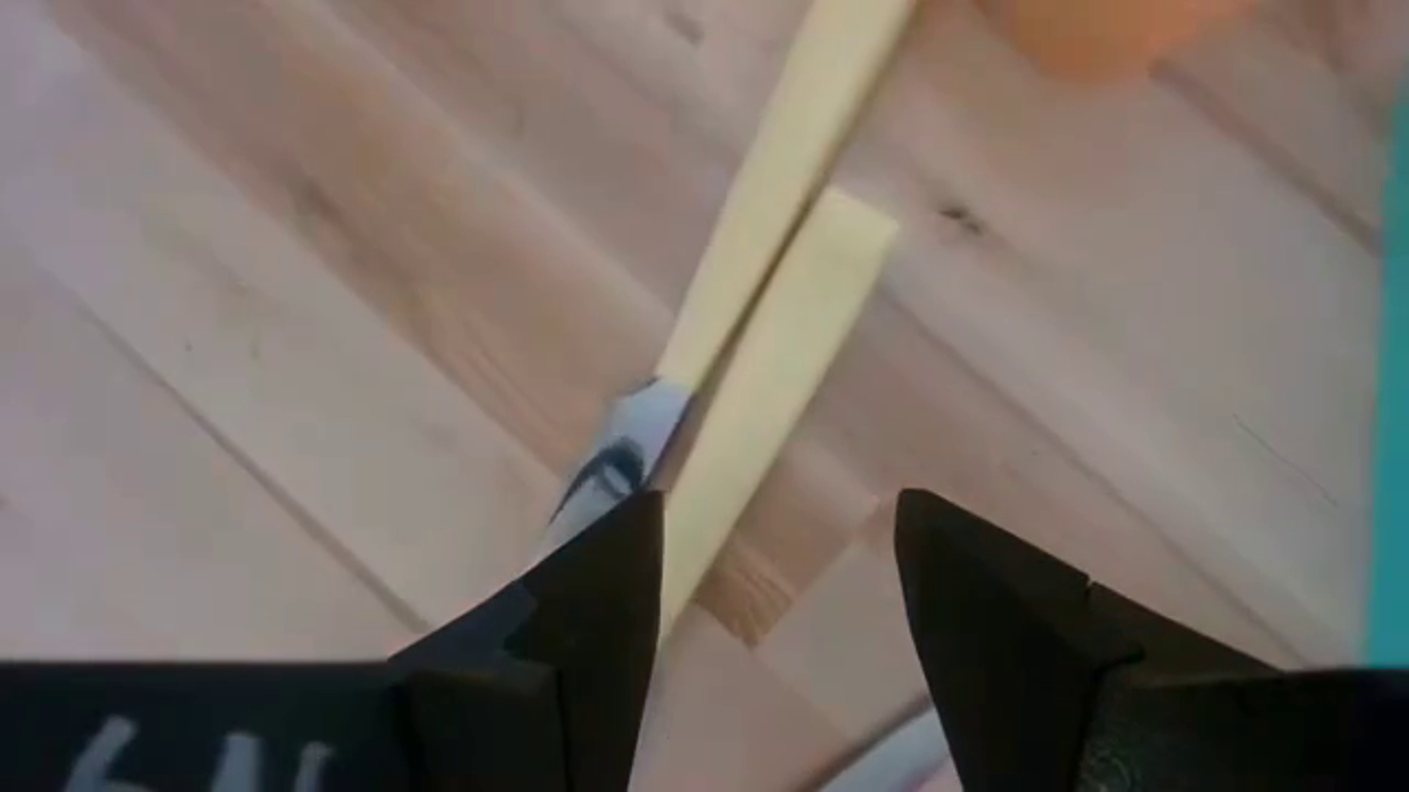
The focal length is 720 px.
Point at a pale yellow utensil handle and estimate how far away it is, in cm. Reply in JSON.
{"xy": [848, 34], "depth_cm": 15.3}
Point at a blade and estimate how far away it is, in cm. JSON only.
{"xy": [613, 474], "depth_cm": 15.4}
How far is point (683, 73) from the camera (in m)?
0.155
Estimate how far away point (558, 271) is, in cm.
15.6
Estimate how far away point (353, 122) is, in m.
0.158
